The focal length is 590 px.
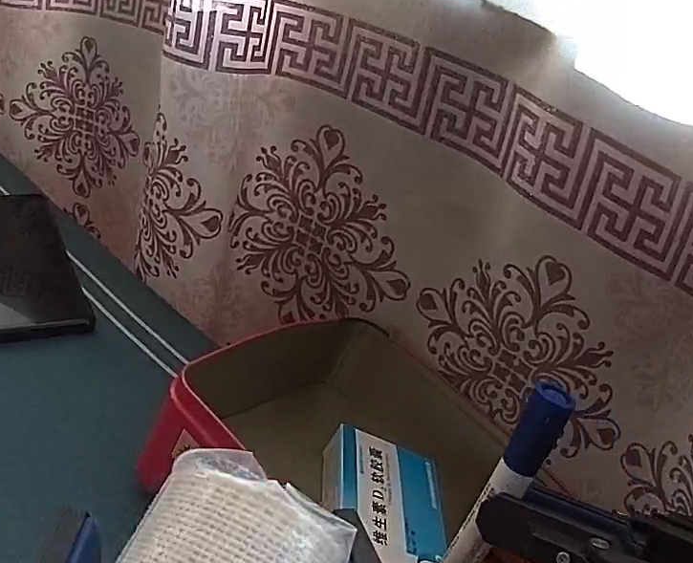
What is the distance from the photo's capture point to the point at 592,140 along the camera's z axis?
0.248 meters

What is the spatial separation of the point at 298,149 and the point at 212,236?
7.8cm

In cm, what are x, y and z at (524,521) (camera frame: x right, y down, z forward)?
(6.5, 7.8, 18.4)

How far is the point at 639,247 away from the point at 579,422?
106 millimetres

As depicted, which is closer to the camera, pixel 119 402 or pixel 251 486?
pixel 251 486

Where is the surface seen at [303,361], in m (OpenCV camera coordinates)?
(-0.026, 0.048, 0.349)

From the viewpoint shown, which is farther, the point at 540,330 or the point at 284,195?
the point at 284,195

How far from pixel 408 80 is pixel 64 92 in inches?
12.11

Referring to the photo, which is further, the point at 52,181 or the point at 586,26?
the point at 52,181

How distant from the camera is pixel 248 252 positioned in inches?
15.89

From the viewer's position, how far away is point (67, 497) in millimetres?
239

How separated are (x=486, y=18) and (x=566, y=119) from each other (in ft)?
0.224

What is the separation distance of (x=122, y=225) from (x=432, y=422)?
295 mm

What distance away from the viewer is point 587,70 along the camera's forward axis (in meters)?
0.241

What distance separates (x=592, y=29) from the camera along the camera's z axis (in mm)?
239

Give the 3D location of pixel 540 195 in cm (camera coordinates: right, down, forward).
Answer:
(9.6, -4.4, 27.6)

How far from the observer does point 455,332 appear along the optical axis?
0.344 m

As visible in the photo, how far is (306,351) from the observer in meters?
0.346

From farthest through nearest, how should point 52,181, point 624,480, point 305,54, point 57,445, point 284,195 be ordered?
1. point 52,181
2. point 284,195
3. point 305,54
4. point 624,480
5. point 57,445

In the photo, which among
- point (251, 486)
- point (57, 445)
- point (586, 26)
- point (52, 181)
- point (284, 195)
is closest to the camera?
point (251, 486)

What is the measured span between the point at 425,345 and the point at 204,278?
147 millimetres

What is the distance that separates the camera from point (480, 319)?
32.8cm

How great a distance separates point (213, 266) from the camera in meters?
0.370
